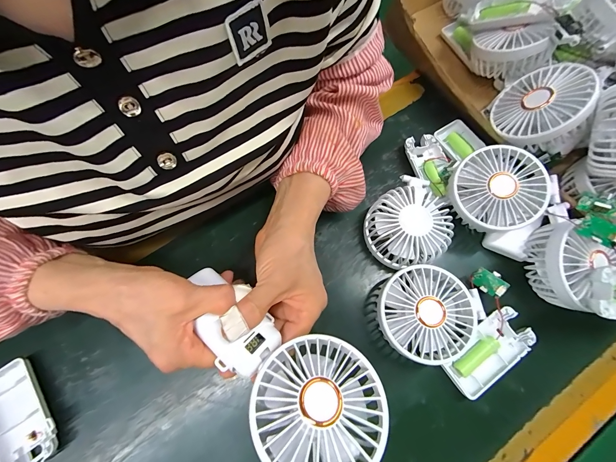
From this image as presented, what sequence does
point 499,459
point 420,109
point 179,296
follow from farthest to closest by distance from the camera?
point 420,109 → point 499,459 → point 179,296

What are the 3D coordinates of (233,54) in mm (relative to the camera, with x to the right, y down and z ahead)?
(-45, -107, 165)

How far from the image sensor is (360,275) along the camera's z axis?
30.2 cm

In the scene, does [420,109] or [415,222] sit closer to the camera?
[415,222]

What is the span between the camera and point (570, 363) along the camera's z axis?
280mm

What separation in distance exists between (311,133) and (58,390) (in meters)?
0.348

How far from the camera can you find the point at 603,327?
0.948ft

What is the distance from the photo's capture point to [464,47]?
38.9 cm

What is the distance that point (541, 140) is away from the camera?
28.6 cm

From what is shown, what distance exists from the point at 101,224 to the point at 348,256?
0.231 m

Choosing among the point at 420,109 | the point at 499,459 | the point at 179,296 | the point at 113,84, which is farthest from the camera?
the point at 420,109

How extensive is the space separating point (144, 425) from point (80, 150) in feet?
0.823

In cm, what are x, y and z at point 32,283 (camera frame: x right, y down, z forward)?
(-19.4, 3.7, 19.3)

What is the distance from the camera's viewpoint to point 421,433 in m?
0.259

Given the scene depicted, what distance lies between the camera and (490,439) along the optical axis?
10.02 inches

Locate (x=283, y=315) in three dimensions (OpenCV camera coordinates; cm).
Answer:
(-2.1, 7.1, 22.8)

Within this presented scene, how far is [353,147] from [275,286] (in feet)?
0.491

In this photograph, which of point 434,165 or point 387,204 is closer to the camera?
point 387,204

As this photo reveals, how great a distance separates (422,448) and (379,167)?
29.8 centimetres

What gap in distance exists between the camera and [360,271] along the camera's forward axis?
304 mm

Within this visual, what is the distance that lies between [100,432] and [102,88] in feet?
0.972

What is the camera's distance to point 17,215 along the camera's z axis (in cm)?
19.5

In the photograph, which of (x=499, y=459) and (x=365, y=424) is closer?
(x=365, y=424)
